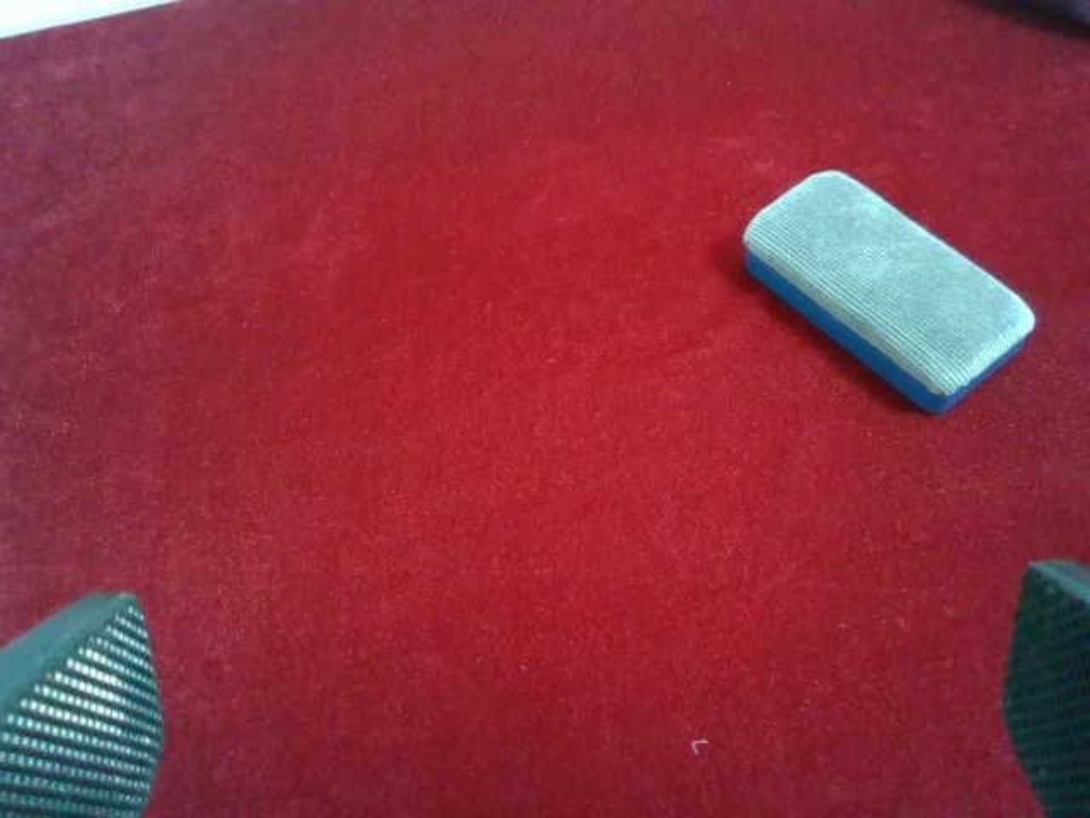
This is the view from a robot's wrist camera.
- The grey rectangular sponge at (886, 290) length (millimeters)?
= 113
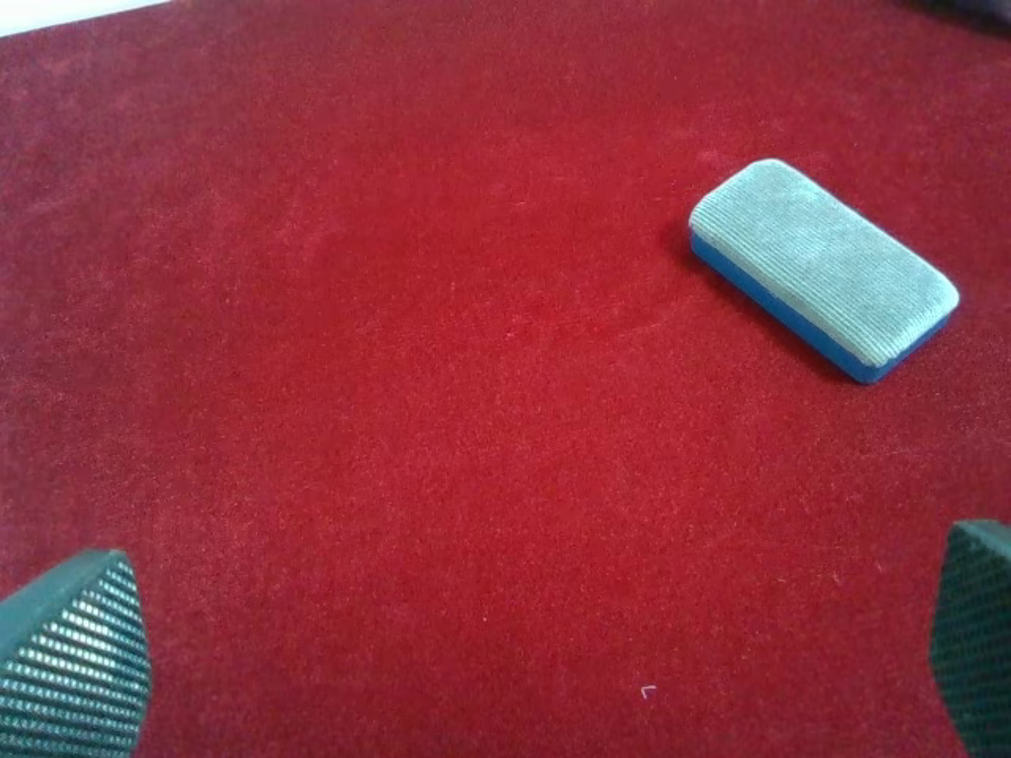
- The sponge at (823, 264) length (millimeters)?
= 113
